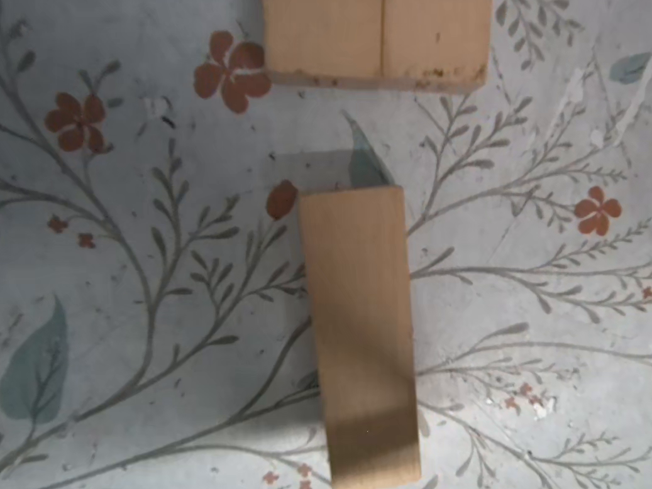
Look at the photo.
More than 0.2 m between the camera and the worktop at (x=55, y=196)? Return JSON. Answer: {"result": false}
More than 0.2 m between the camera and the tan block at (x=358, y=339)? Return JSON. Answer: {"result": false}
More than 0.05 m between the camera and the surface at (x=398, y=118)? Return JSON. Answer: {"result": true}
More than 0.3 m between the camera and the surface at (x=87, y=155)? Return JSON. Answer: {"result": false}
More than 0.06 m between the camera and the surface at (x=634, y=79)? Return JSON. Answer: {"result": true}
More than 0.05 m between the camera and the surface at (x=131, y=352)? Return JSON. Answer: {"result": true}
